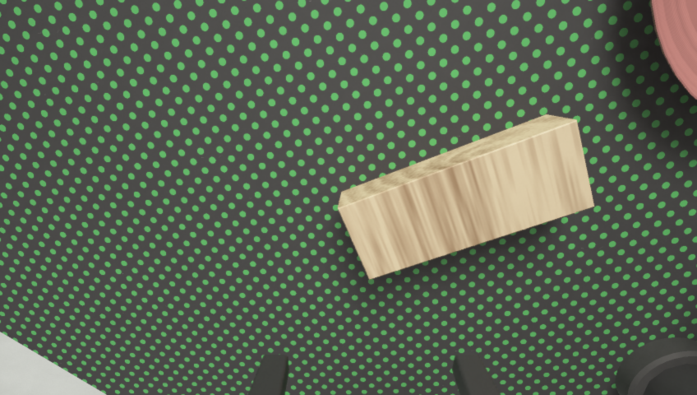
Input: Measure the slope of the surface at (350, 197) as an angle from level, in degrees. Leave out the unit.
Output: 90
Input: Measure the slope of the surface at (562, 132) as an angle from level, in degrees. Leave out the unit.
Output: 1
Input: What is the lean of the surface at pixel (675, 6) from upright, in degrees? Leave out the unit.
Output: 65
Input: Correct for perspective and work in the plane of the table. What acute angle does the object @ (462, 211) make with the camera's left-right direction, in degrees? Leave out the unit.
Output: 22
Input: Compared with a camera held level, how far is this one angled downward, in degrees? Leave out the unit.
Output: 71
